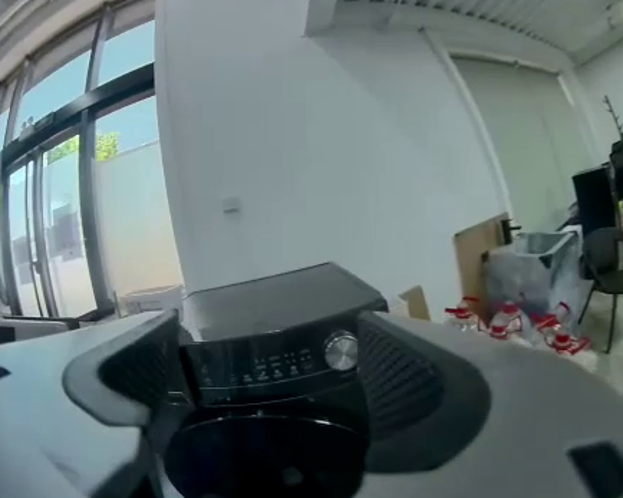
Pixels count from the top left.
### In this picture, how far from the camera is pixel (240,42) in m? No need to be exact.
1.1

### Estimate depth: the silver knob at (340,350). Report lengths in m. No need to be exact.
0.4

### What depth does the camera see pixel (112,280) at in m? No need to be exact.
1.4

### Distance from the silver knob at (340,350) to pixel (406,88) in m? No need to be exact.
1.8

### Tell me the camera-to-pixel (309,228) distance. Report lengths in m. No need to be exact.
1.3

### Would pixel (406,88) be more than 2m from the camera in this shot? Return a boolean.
false

